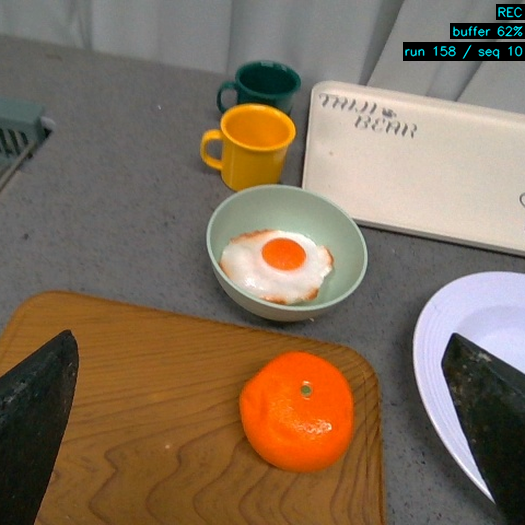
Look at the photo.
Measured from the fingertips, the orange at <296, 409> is 181 mm away.
